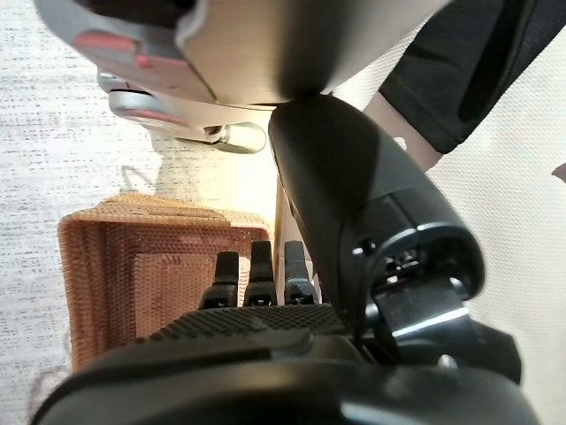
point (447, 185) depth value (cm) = 28
